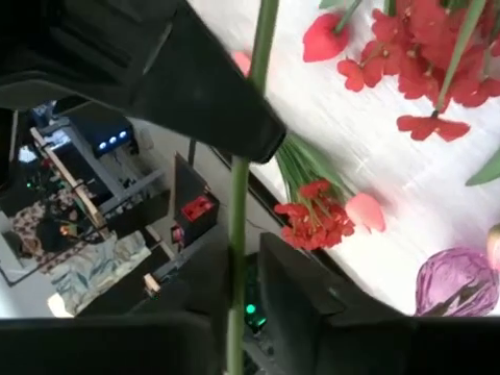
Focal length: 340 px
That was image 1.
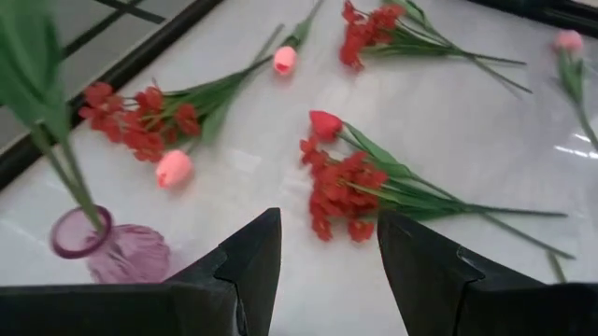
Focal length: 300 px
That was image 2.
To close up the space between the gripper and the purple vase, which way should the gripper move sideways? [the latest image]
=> left
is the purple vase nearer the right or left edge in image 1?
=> right
